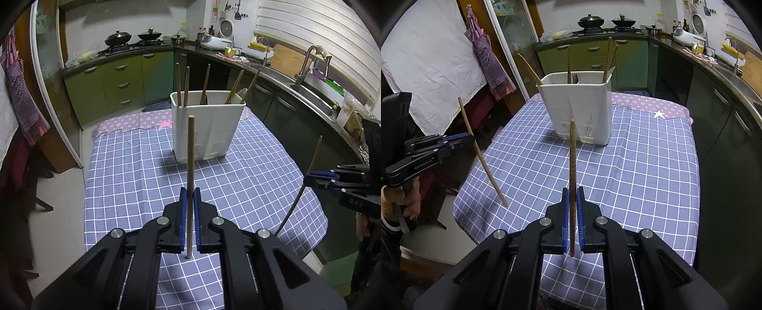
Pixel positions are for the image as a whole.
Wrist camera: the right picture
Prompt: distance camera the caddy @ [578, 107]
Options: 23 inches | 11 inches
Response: 11 inches

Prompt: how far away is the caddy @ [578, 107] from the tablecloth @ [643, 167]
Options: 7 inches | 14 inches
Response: 7 inches

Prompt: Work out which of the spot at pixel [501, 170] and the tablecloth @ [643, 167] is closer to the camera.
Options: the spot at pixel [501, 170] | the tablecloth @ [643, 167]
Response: the tablecloth @ [643, 167]

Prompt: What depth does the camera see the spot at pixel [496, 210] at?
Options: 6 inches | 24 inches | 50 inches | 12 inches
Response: 12 inches

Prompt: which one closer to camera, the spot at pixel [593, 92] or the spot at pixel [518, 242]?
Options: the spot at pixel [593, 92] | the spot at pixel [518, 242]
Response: the spot at pixel [518, 242]

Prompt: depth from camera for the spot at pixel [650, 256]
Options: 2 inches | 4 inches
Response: 2 inches

